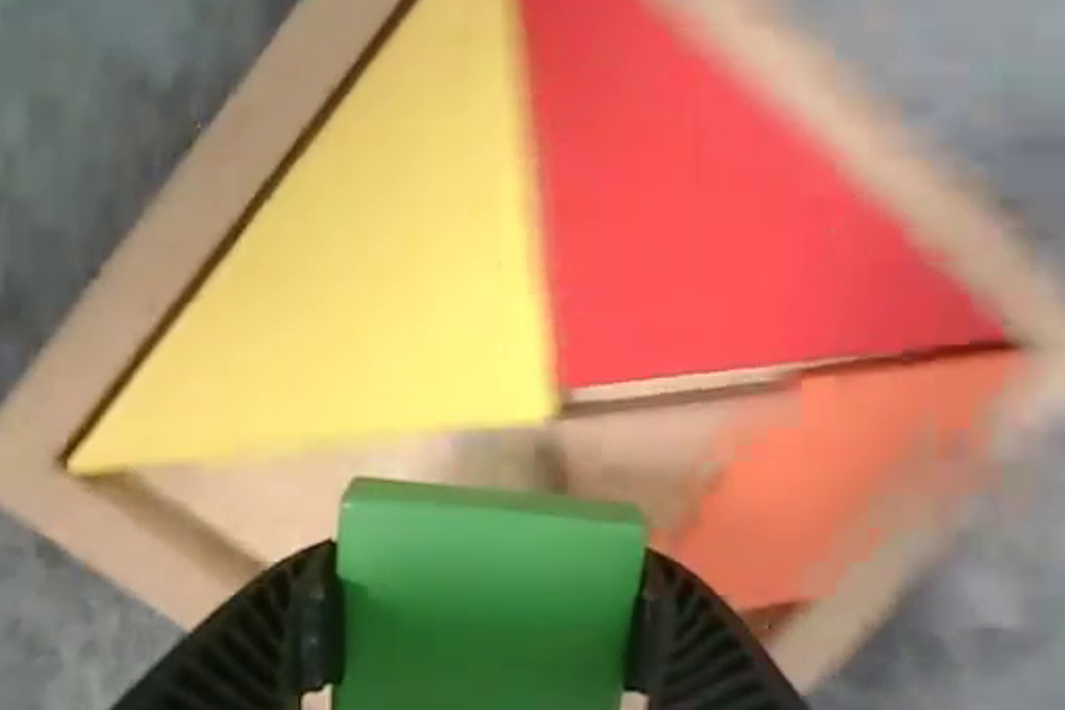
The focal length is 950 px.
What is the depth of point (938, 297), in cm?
15.1
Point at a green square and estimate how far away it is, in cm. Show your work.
Location: (489, 600)
Opposite edges: (346, 616), (626, 648)
Span in pixels = √((626 − 346)² + (648 − 616)²) = 282 px
True span ≈ 3.5 cm
Depth = focal length × true span / span in pixels = 950 × 3.5 / 282 = 11.8 cm
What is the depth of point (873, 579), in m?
0.161
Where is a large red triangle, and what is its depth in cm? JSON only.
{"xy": [711, 245], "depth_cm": 14.6}
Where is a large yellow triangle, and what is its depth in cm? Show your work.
Location: (372, 308)
Opposite edges: (276, 188), (554, 399)
Span in pixels = √((554 − 276)² + (399 − 188)²) = 349 px
True span ≈ 5.3 cm
Depth = focal length × true span / span in pixels = 950 × 5.3 / 349 = 14.4 cm
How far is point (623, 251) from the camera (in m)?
0.145
